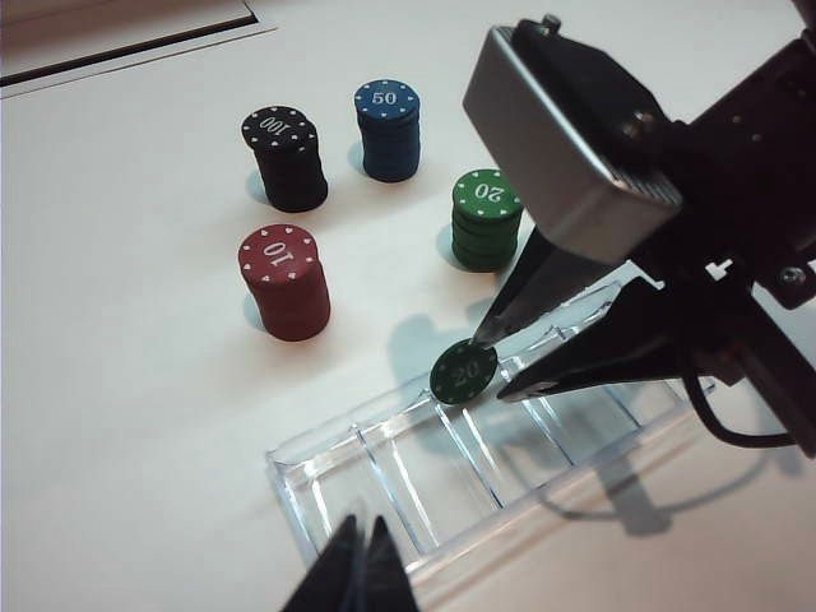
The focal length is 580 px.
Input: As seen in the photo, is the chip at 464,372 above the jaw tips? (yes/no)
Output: Yes.
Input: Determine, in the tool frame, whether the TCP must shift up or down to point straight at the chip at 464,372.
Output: It's down.
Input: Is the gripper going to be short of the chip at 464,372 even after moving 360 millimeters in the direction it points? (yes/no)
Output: no
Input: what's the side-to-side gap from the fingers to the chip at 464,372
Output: From here, 0.03 meters to the right.
